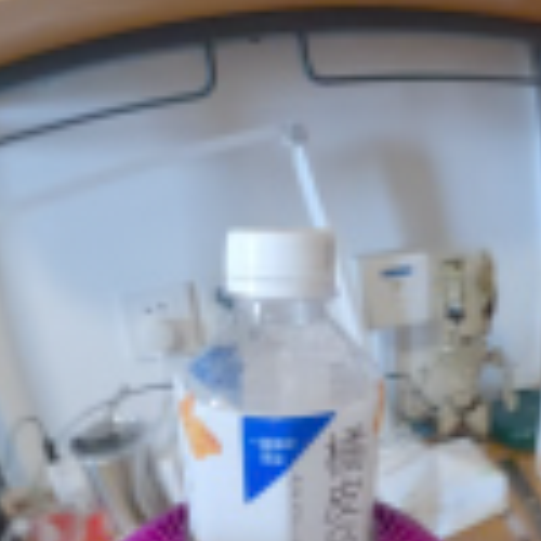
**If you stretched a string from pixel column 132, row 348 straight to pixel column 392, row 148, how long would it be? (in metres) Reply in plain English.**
Straight line: 0.390 meters.

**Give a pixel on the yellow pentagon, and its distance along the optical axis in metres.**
There isn't a yellow pentagon in this view.

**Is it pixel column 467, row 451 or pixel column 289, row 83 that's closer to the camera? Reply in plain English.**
Pixel column 467, row 451, it seems.

